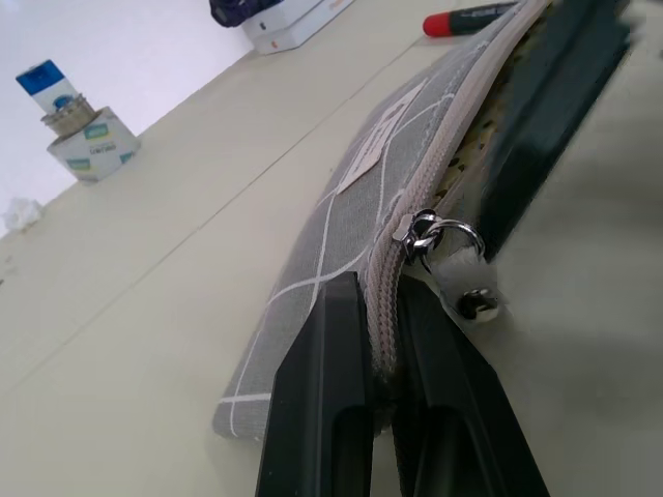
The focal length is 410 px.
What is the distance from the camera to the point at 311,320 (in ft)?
0.238

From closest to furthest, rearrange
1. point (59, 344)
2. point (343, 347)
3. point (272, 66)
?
point (343, 347)
point (59, 344)
point (272, 66)

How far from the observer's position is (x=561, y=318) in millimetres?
121

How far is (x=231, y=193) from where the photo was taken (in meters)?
0.311

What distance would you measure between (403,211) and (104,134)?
0.508 m

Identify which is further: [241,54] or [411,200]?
[241,54]

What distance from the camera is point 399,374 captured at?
2.70 inches

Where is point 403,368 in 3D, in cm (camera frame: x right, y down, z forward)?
(1.2, 2.0, 6.8)

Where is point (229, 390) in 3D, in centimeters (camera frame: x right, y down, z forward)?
(-3.9, 5.4, 15.7)

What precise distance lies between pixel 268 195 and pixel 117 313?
0.123m

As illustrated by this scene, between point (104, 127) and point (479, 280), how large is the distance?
0.519m

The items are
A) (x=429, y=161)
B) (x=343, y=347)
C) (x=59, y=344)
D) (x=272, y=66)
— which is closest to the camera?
(x=343, y=347)

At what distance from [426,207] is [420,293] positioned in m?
0.019

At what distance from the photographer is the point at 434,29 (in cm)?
34.5

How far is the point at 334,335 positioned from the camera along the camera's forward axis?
0.067 metres

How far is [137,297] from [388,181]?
21.6 centimetres

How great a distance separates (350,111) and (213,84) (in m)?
0.370

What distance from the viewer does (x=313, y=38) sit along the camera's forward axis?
531mm

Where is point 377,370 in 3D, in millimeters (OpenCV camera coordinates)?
(8, 20, 69)

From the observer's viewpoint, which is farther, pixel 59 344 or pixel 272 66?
pixel 272 66

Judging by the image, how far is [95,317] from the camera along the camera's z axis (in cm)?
26.9

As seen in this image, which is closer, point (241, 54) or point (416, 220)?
point (416, 220)

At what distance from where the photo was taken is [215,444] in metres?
0.149
